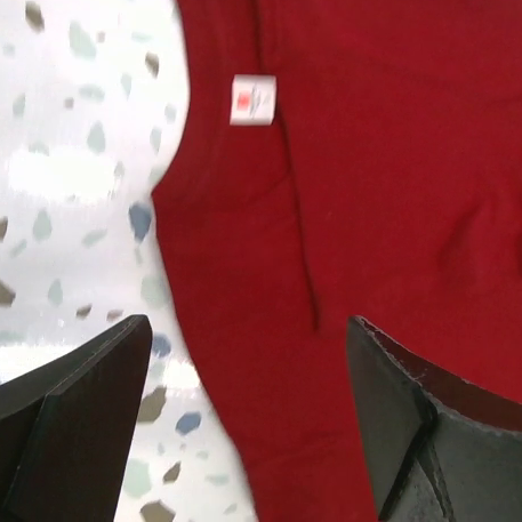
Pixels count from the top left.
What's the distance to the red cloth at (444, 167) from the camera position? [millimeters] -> 305 mm
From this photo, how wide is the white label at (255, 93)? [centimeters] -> 2.6 cm
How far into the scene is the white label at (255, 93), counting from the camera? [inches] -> 10.6 in
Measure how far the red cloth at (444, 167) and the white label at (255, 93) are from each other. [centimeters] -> 13.9 cm
